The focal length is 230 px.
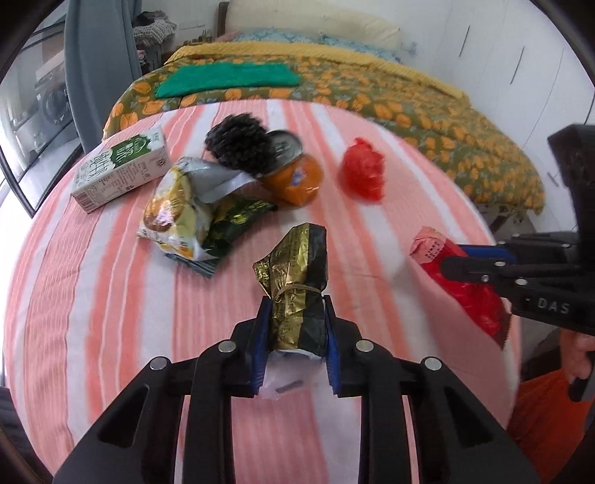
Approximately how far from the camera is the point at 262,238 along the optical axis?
0.184 metres

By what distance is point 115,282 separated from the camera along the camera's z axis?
0.142m

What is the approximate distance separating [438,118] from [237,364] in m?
0.741

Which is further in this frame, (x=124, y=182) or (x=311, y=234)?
(x=124, y=182)

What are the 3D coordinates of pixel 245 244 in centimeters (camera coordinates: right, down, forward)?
(-4.0, -0.4, 17.8)

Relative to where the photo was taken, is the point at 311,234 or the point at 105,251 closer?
the point at 311,234

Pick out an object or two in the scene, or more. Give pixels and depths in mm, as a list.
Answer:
- red wrapper (468,294): 133 mm
- bed (334,86): 444 mm
- milk carton (119,168): 164 mm
- crumpled red plastic bag (362,169): 212 mm
- gold-and-black foil packet (298,276): 113 mm
- orange can (294,175): 177 mm

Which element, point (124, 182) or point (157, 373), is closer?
point (157, 373)

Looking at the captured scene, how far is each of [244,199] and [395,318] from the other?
5.98 inches

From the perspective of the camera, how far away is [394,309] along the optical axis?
0.162 metres

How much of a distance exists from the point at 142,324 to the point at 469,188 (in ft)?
2.446

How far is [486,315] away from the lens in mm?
120

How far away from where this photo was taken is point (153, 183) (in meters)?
0.206

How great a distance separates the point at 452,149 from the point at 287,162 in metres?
0.575

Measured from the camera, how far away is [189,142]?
25.8 centimetres

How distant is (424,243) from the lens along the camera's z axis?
5.82 inches

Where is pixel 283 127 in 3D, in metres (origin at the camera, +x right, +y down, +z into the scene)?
(-0.018, -0.179, 0.299)

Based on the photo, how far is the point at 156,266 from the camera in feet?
0.514
